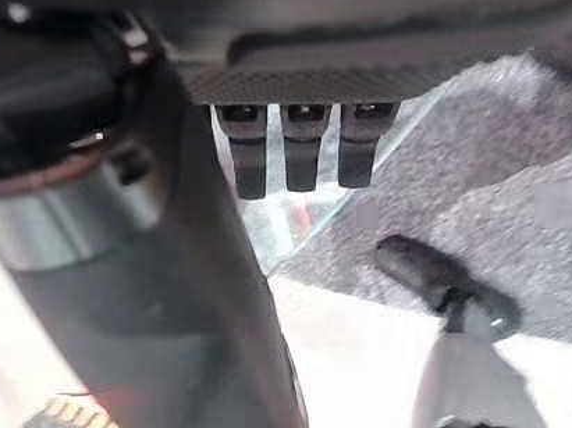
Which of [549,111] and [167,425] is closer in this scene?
[167,425]

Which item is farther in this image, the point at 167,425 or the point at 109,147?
the point at 167,425

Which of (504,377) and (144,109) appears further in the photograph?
(504,377)

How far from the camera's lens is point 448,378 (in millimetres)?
348

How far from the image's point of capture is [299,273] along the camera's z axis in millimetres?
733

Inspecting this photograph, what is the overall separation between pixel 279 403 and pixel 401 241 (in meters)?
0.569

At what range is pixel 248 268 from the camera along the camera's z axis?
3.23 inches

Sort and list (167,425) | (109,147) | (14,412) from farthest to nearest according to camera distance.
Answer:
(14,412)
(167,425)
(109,147)

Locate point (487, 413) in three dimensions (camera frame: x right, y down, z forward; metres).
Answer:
(0.141, 0.141, 0.303)

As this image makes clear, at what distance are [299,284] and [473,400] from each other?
440 millimetres

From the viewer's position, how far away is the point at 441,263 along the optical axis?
611mm

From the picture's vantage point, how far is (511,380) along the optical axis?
38.0cm

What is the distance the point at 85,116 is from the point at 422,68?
5.3 cm

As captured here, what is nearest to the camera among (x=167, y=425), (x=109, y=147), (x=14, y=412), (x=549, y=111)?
(x=109, y=147)

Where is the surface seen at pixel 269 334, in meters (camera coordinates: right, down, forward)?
(-0.004, 0.026, 0.090)

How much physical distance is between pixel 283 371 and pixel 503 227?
0.569m

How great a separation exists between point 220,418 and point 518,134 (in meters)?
0.573

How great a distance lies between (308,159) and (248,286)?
86 millimetres

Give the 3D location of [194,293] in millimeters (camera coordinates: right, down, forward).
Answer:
(-16, 14, 71)

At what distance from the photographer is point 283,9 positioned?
5.2 cm

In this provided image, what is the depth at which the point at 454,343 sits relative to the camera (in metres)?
0.444

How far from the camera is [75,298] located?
0.065 meters

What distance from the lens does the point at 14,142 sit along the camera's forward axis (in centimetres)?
5.8
